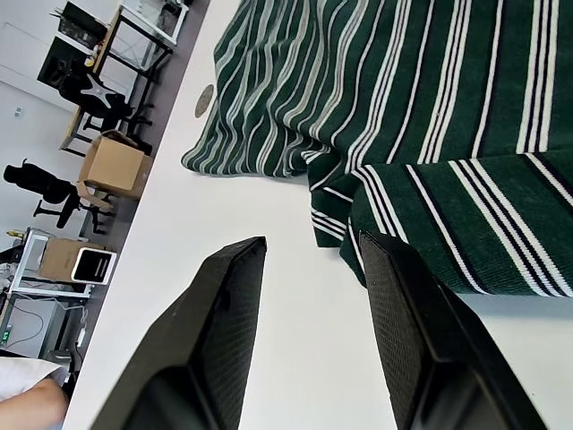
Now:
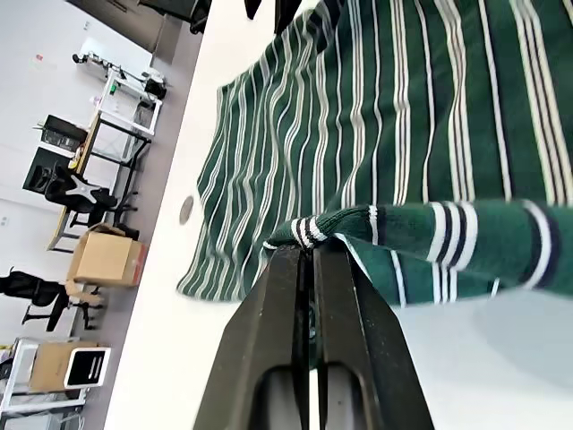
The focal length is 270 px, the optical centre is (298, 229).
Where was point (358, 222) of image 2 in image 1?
moved
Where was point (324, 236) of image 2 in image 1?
moved
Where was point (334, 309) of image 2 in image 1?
on the gripper
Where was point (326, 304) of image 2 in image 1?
on the gripper
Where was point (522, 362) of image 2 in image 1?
out of view
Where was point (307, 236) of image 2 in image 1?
moved
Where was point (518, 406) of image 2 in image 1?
out of view
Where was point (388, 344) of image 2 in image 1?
on the gripper
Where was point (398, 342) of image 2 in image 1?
on the gripper
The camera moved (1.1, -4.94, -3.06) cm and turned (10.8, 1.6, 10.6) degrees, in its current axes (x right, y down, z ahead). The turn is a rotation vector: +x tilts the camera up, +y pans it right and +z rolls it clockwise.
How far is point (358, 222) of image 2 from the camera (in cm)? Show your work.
In image 1: it moved, so can't triangulate
Estimated depth ≈ 8.4 cm
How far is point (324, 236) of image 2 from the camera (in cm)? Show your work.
In image 1: it moved, so can't triangulate
Estimated depth ≈ 8.3 cm
